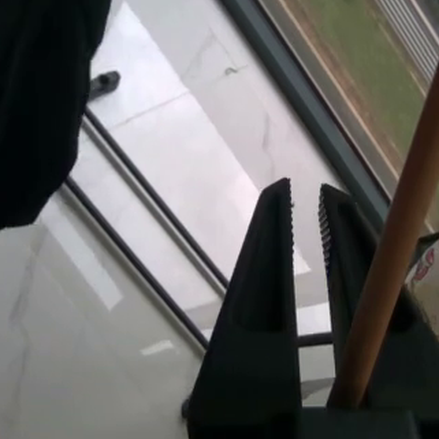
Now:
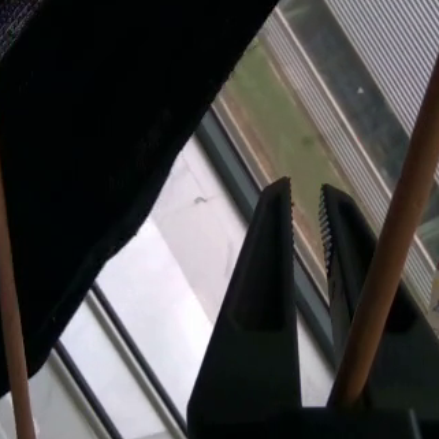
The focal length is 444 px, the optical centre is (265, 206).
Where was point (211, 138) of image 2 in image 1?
[242, 2]
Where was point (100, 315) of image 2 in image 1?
[145, 191]
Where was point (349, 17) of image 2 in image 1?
out of view
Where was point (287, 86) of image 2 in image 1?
out of view
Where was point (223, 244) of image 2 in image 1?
[262, 116]
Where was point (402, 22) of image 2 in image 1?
out of view
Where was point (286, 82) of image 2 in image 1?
out of view
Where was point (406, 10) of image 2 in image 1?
out of view
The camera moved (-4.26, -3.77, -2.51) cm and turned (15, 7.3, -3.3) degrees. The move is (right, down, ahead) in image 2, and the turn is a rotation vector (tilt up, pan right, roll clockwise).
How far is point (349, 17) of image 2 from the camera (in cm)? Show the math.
In image 1: out of view, so can't triangulate
Depth by eye ≈ 120.5 cm
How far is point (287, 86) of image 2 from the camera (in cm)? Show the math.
In image 1: out of view, so can't triangulate
Depth by eye ≈ 134.2 cm
